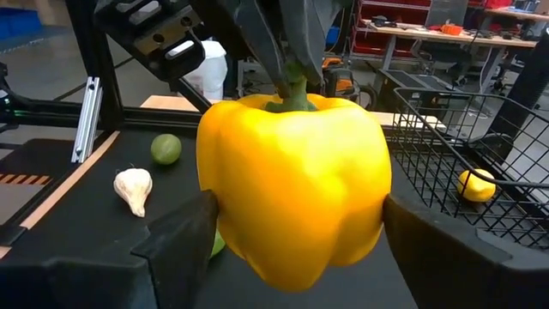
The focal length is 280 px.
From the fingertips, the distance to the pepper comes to 1 inch.
